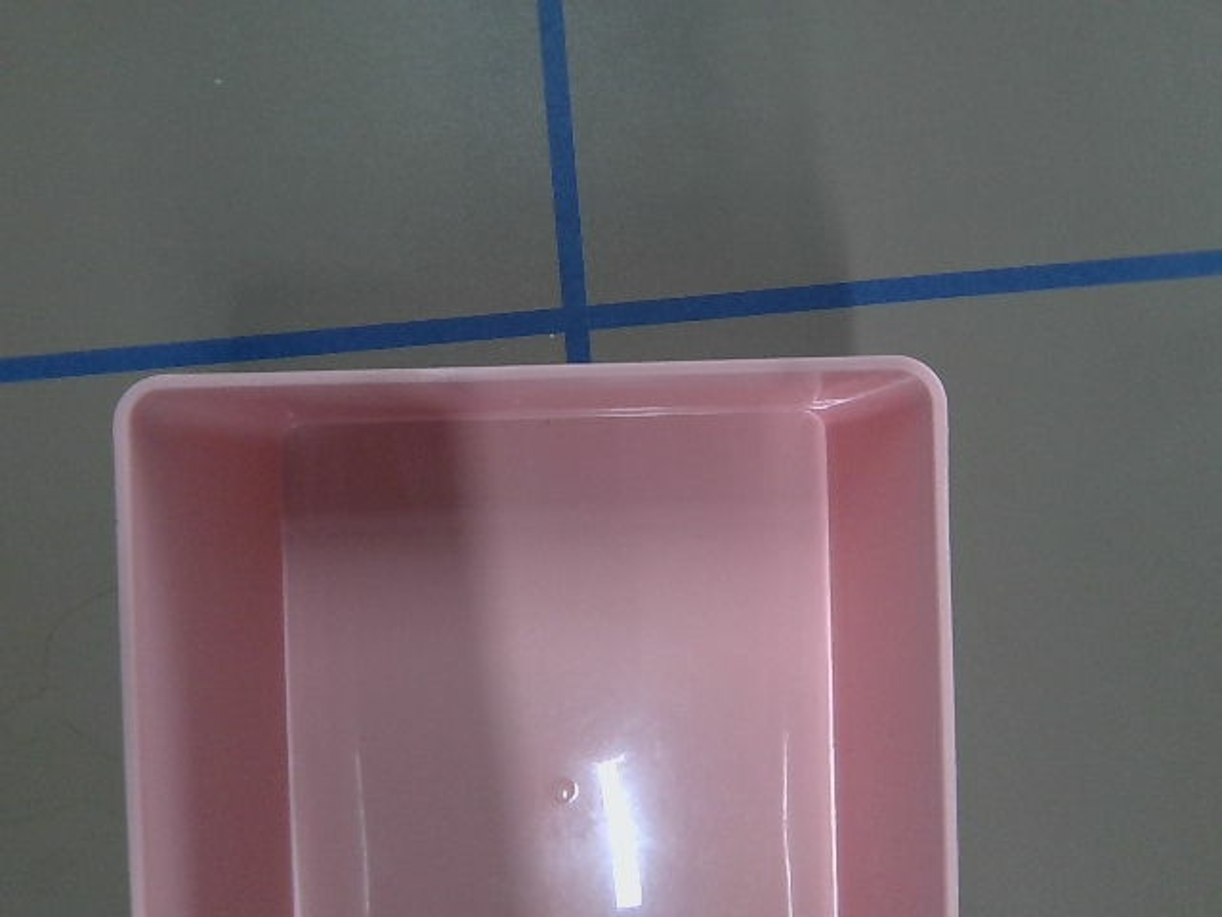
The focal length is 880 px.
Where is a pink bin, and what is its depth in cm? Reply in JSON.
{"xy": [531, 640], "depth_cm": 35.6}
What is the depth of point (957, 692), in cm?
35.8
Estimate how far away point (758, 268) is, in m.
0.36
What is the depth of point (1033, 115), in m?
0.35
